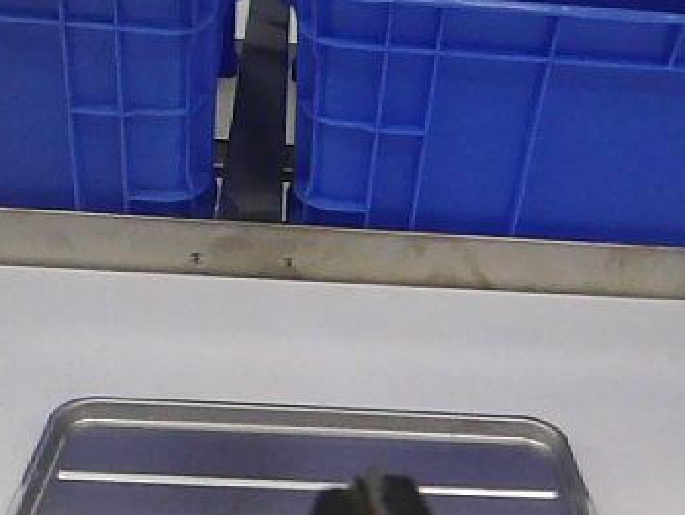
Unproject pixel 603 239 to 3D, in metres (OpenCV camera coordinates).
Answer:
(0.154, -0.010, 0.562)

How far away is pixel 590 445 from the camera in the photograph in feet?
1.492

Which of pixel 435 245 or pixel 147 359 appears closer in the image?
pixel 147 359

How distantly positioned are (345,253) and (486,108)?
113 millimetres

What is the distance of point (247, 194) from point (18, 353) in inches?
6.37

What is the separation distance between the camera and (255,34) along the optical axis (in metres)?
0.750

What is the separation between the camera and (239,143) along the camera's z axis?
612mm

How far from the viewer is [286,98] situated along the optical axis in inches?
25.99

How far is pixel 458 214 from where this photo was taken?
0.550 meters

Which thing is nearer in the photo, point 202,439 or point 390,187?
point 202,439

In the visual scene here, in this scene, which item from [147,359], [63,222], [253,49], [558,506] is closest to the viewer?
[558,506]

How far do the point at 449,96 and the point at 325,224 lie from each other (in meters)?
0.101

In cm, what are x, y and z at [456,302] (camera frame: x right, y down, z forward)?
(6.7, 2.6, 55.5)

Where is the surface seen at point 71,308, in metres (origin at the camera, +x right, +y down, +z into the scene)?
(-0.146, 0.028, 0.519)

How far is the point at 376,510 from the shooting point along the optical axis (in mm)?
103

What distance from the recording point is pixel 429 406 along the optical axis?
467 millimetres

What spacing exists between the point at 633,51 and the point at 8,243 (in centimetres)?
35.2

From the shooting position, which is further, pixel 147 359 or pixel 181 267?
pixel 181 267

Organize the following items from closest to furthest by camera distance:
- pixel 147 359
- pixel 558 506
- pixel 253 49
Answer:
pixel 558 506 → pixel 147 359 → pixel 253 49

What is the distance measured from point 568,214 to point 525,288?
5.1cm

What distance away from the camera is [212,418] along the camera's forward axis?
436 millimetres

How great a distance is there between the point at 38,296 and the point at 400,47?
0.773ft

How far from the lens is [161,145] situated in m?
0.525
